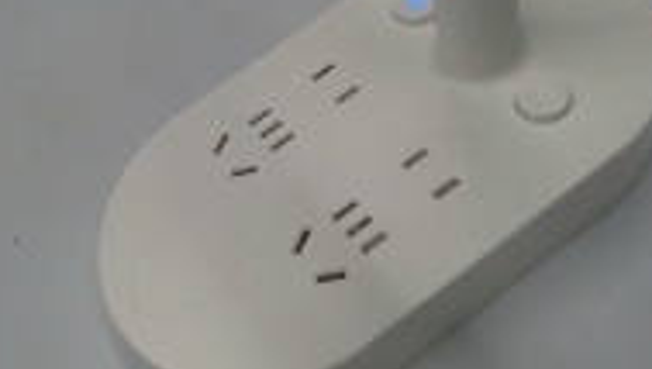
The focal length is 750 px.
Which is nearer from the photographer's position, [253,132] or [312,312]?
[312,312]

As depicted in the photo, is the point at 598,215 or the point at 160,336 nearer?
the point at 160,336

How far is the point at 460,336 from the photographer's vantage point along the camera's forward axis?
213 millimetres

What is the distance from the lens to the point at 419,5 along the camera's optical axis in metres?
0.237

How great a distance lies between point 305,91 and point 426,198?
0.176 ft

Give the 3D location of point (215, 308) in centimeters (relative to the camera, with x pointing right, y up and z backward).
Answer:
(-3.0, -3.3, -19.9)

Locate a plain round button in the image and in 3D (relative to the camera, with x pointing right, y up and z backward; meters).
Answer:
(543, 101), at (0.058, 0.022, -0.208)

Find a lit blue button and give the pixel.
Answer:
(415,5)

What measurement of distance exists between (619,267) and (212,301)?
0.111 metres

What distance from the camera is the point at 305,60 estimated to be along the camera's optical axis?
0.238 metres

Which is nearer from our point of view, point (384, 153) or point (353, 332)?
point (353, 332)

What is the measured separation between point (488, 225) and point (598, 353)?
45 mm

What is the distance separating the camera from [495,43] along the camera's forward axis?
0.208 meters

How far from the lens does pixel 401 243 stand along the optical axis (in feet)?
0.649

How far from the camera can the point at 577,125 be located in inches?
8.06

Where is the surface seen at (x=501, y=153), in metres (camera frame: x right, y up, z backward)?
(0.046, 0.008, -0.205)

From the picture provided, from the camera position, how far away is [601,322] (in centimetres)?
20.7

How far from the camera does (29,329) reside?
243 millimetres

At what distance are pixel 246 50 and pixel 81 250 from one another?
99mm
